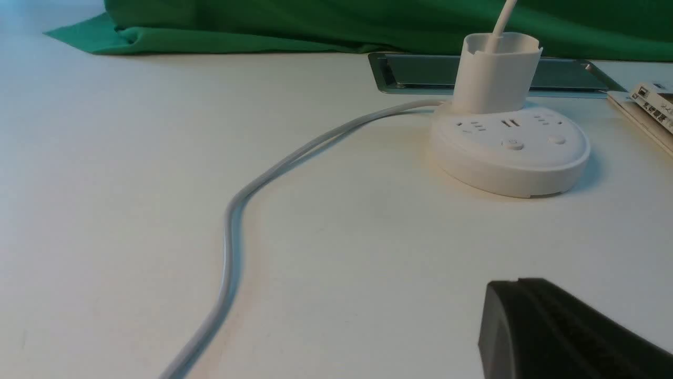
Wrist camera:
1. Depth to the surface at x=131, y=242, please. I need it in inches. No need to be exact. Return JSON.
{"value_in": 12}
2. Length of the straight line joining the surface at x=537, y=90 and the surface at x=426, y=311? I need it in inches. No need to be exact. Return JSON.
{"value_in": 14}
3. Assess if the surface at x=507, y=313 is at a larger distance from the camera than the surface at x=435, y=239. Return JSON.
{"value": false}
4. Does the surface at x=497, y=339 appear deeper in the image than the surface at x=426, y=311? Return JSON.
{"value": false}
